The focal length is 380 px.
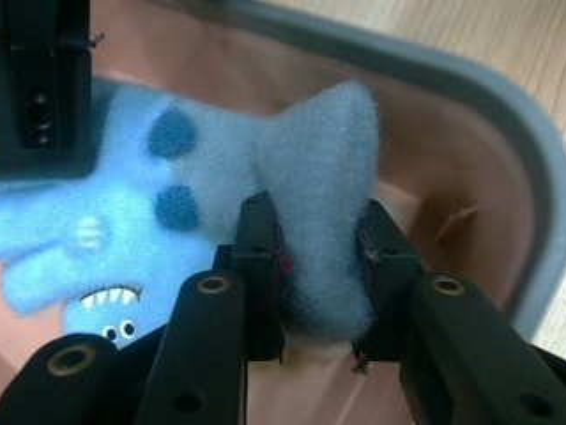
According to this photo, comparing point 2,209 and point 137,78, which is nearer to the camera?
point 2,209

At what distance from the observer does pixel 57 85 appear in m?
0.082

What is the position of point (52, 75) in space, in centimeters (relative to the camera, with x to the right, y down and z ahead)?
(-5.0, -3.0, 8.0)

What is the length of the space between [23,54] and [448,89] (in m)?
0.094

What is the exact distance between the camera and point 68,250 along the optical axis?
9.7 cm

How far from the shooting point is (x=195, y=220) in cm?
9.8

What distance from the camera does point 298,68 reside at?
0.121 meters

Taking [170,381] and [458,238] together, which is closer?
[170,381]

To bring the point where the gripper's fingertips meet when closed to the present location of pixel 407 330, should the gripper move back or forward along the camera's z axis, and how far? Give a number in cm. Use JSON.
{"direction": "back", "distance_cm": 3.7}

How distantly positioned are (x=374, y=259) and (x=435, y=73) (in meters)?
0.049

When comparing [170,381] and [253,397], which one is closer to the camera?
[170,381]

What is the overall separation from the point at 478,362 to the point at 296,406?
12.3cm

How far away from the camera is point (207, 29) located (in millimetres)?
130

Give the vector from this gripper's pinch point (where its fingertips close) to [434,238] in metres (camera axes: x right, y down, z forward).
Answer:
(0.056, 0.004, 0.050)

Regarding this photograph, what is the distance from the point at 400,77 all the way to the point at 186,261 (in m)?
0.073

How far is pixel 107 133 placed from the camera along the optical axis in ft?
0.309

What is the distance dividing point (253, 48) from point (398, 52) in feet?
0.166

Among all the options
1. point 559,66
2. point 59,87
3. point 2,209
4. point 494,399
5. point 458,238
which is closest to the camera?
point 494,399

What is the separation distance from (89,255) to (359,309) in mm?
69

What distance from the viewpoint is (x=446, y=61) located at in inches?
3.52

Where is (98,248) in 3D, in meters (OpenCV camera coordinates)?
(-0.047, 0.009, 0.096)

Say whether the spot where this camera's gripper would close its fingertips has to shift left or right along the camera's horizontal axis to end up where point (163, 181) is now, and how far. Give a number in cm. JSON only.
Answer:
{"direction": "left", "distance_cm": 3.7}

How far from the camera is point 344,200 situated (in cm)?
8.5

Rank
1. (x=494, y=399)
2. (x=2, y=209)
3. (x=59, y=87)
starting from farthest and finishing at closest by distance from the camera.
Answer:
(x=2, y=209) → (x=59, y=87) → (x=494, y=399)

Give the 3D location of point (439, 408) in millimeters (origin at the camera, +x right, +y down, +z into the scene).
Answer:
(26, 32, 64)

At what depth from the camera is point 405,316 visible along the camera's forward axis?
76 mm

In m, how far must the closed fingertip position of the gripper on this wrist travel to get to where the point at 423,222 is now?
0.074
